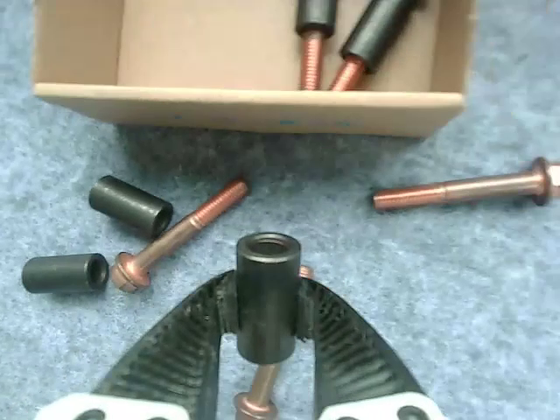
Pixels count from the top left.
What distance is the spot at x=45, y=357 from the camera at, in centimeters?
about 20.3 centimeters
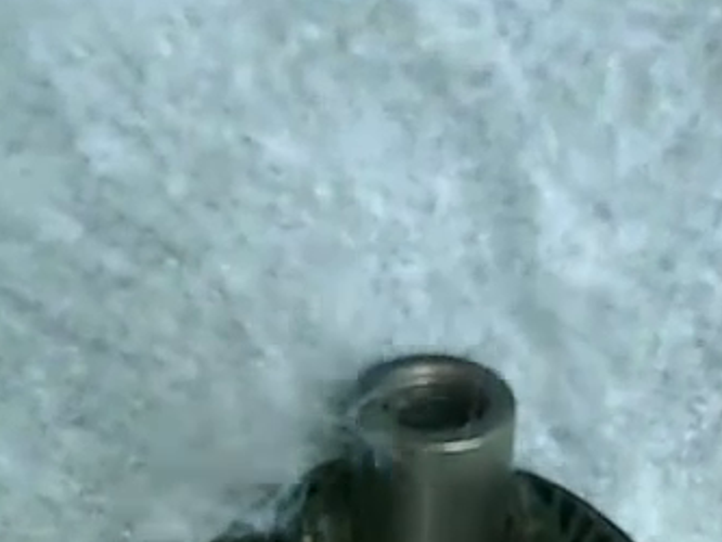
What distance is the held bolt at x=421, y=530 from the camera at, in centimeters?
about 10.0 centimeters
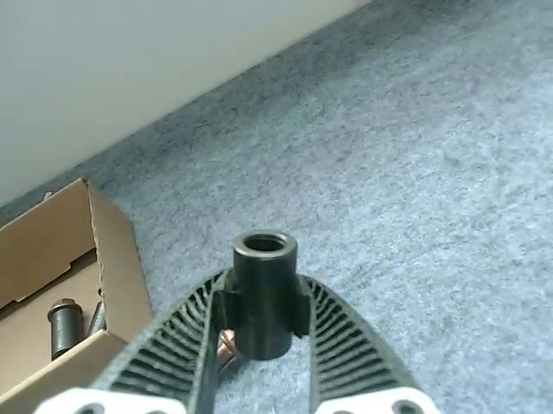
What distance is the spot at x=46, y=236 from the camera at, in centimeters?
about 29.8 centimeters
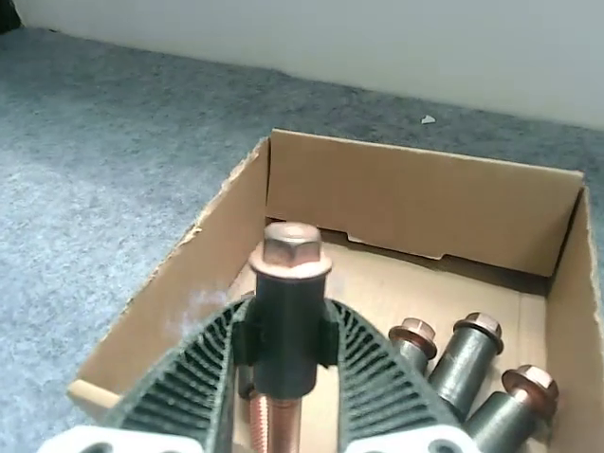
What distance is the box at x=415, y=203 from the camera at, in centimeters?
about 21.1 centimeters
